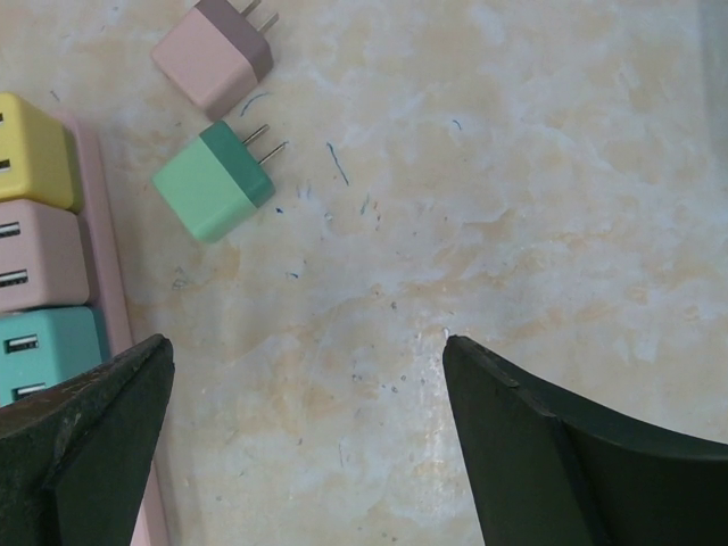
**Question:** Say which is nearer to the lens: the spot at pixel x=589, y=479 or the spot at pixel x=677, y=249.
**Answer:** spot at pixel x=589, y=479

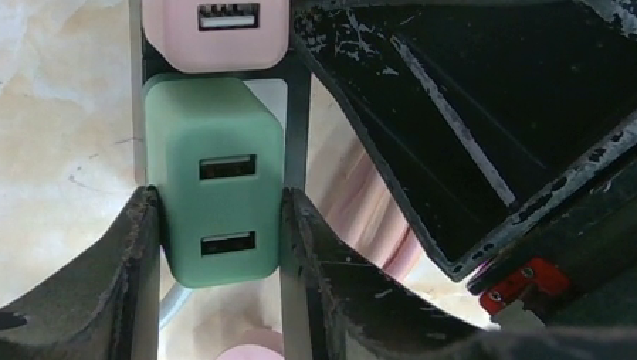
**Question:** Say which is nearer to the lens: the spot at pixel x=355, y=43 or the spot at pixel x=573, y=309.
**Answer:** spot at pixel x=573, y=309

